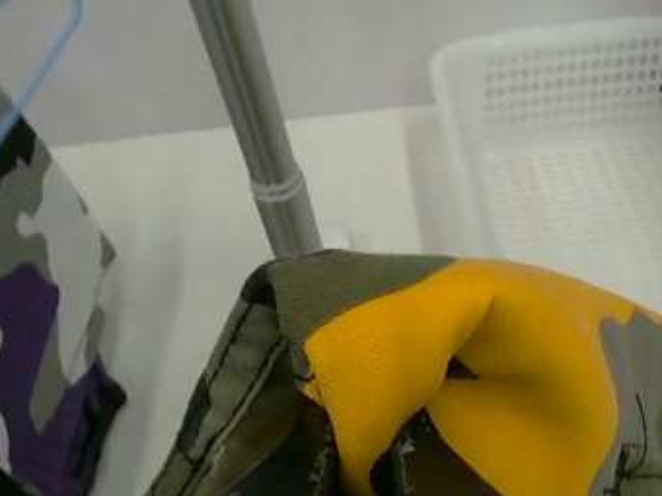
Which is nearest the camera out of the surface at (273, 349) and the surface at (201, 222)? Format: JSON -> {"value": "surface at (273, 349)"}
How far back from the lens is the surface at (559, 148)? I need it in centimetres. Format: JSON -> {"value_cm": 68.1}
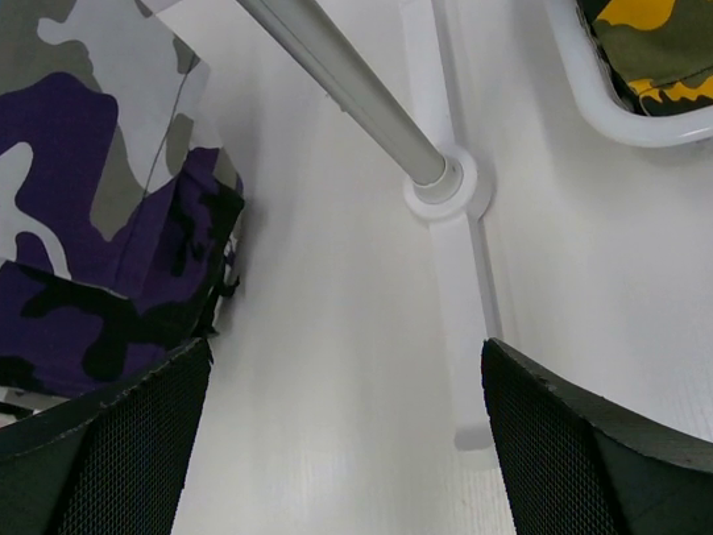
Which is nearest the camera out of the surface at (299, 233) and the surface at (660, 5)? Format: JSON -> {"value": "surface at (660, 5)"}
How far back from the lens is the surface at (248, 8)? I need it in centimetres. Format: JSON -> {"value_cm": 20.4}
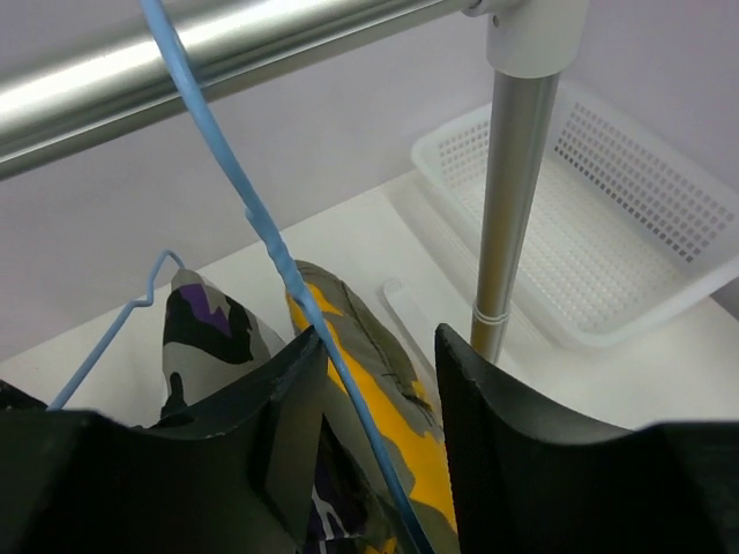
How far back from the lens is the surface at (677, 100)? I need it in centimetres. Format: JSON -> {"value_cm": 50.8}
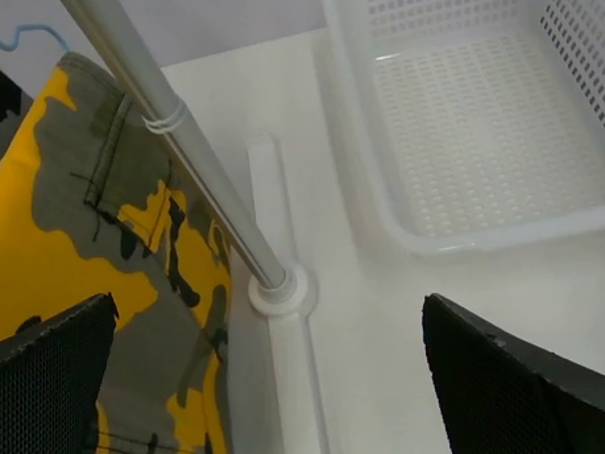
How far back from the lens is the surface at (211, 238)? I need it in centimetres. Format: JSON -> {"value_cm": 44.2}
